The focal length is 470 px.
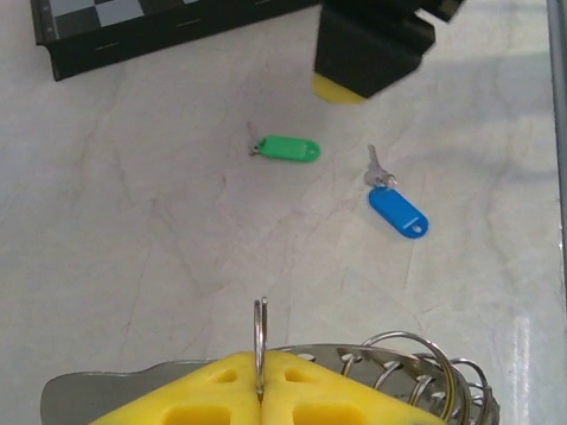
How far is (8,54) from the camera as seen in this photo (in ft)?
1.50

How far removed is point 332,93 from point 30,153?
0.861 ft

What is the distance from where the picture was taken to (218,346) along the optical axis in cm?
27.9

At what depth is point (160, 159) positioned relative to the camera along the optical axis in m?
0.37

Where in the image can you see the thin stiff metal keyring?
(260, 321)

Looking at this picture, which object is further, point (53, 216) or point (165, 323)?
point (53, 216)

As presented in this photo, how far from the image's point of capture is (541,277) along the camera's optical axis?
300mm

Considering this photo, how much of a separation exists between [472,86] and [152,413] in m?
0.41

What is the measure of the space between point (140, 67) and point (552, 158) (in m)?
0.36

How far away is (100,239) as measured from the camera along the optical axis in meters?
0.33

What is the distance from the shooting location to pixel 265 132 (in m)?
0.38

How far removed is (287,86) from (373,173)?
121 mm

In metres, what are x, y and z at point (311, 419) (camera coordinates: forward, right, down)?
(0.073, 0.004, 0.032)

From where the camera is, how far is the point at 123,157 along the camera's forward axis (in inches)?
14.56

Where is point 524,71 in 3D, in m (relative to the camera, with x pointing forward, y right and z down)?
(0.414, 0.211, -0.123)

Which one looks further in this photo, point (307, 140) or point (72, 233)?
point (307, 140)

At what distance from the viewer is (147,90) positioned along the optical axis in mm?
415

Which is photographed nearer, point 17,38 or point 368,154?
point 368,154
